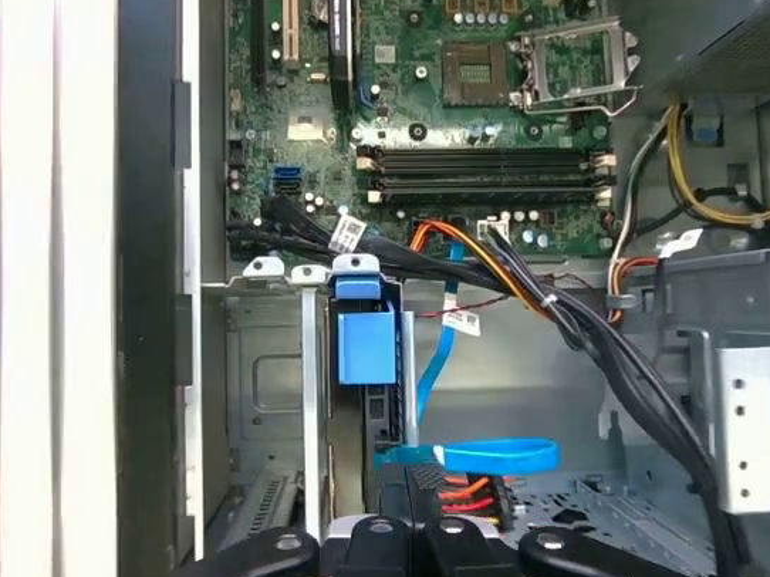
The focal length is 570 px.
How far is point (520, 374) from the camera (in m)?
0.369
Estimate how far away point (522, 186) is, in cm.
34.9
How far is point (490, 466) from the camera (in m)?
0.200
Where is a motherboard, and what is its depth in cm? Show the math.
Pixel: (394, 103)
Opposite edges: (229, 89), (609, 91)
Size in the image = sqrt((609 - 229)^2 + (91 - 89)^2) = 380 px
Physical size: about 23.4 cm
Depth = focal length * physical size / size in the image = 570 * 23.4 / 380 = 35.1 cm
